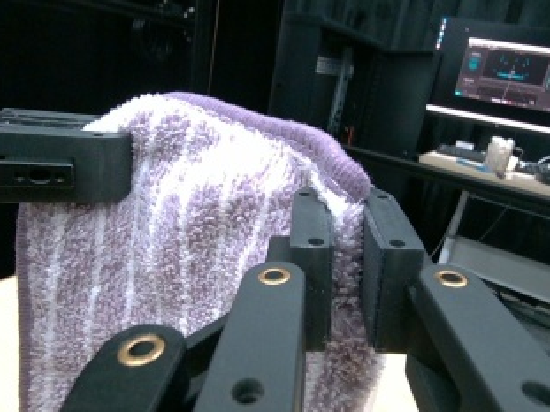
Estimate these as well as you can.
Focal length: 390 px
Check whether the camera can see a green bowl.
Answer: Nope
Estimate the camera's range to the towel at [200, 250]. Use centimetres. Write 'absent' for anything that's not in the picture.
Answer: Approximately 11.0 cm
